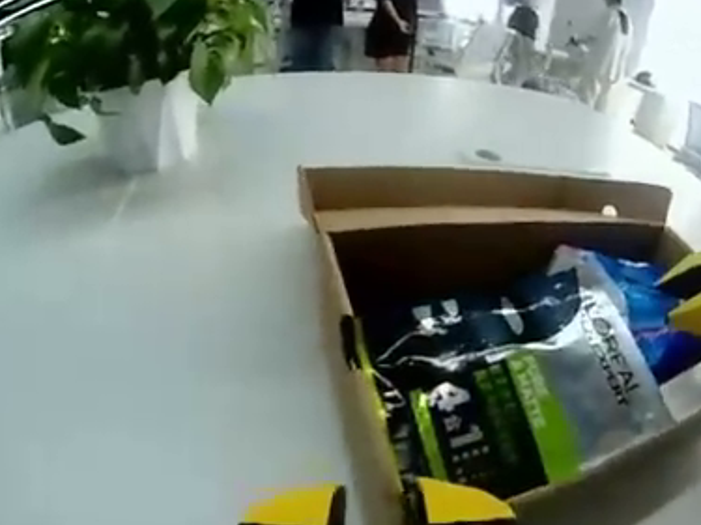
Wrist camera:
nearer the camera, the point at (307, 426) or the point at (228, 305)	the point at (307, 426)
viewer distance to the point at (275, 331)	0.274 metres
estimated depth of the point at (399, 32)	2.401 metres
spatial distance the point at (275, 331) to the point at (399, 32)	2.720 metres
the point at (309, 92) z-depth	0.791 metres
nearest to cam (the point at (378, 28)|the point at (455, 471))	the point at (455, 471)
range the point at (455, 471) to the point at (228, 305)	0.205 metres
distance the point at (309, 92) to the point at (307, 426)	0.740 metres
